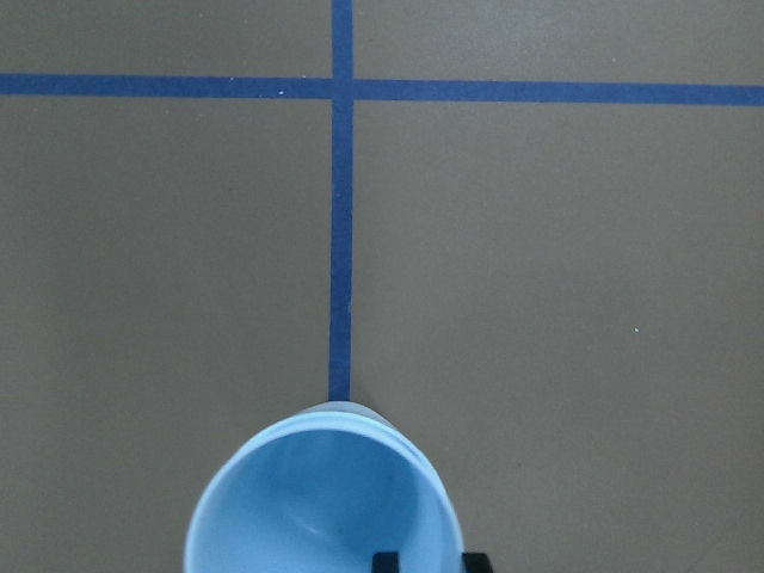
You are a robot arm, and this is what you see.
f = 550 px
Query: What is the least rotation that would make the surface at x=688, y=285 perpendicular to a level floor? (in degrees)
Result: Approx. 90 deg
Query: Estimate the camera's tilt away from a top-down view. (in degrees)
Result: Approx. 3 deg
